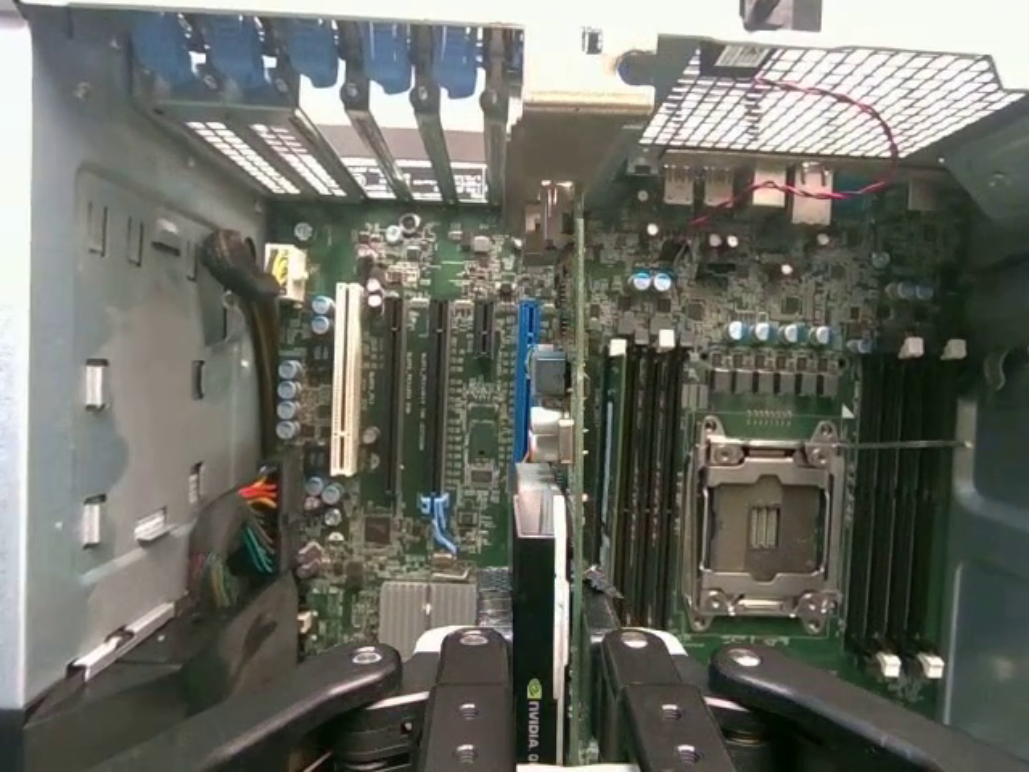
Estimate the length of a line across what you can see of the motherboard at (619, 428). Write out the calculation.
Actual size ≈ 31.4 cm
Opposite edges: (276, 405), (945, 450)
Size in pixels = √((945 - 276)² + (450 - 405)²) = 671 px
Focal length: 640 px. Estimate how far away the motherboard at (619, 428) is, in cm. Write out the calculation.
Distance = focal length × actual size / size in pixels = 640 × 31.4 / 671 = 29.9 cm
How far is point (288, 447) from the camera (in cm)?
29.1
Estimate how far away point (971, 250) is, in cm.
29.0
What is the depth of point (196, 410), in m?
0.234
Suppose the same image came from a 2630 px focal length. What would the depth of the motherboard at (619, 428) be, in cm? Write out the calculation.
Distance = focal length × actual size / size in pixels = 2630 × 31.4 / 671 = 123.1 cm
